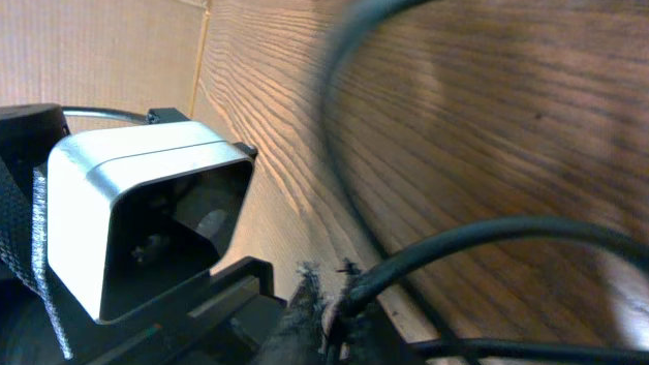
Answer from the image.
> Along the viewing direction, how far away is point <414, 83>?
16.3 centimetres
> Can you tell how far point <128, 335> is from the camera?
12.1 centimetres
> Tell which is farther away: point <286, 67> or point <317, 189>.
Point <286, 67>
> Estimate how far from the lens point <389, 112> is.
17.8 centimetres
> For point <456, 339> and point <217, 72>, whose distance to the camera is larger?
Point <217, 72>
